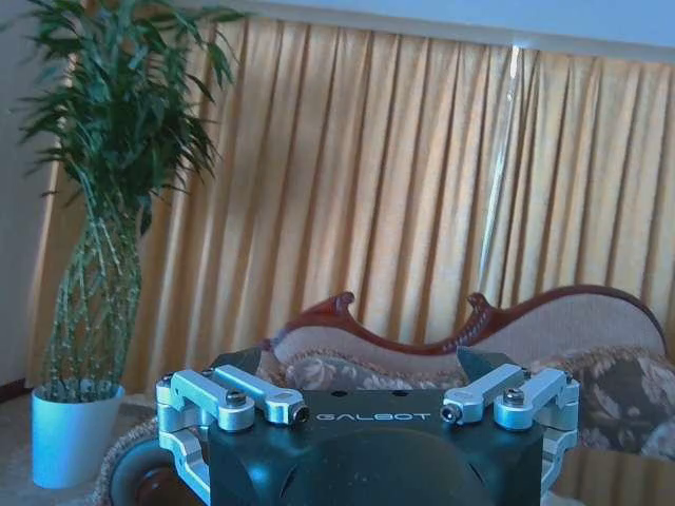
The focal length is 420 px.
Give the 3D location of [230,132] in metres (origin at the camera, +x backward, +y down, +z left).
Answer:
(-2.375, -0.724, 0.623)

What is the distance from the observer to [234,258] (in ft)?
7.807

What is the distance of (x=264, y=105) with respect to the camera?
2370 millimetres

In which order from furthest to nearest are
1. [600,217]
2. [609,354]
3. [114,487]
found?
[600,217]
[609,354]
[114,487]

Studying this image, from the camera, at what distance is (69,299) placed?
5.418 ft

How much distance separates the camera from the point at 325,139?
235.8 cm

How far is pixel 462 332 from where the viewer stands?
1.781 meters

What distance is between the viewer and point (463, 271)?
2286 millimetres

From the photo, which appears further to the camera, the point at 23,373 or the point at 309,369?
the point at 23,373

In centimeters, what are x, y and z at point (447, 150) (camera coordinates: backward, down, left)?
(-231.9, -60.6, -60.6)

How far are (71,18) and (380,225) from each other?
1717 mm

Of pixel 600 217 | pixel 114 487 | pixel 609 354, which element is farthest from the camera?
pixel 600 217

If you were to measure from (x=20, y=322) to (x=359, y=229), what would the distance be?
196.7cm

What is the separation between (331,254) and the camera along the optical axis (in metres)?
2.347

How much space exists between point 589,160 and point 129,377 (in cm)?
287.2

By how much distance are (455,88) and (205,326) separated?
1.951 metres

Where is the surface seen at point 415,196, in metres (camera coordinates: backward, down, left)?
(-2.323, -0.346, -0.423)

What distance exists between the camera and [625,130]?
2305 mm

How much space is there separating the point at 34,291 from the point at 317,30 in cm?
221.4

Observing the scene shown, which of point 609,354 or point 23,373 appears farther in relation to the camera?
point 23,373

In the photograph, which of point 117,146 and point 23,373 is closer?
point 117,146

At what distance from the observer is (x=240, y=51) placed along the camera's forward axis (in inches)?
93.56

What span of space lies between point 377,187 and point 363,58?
741mm
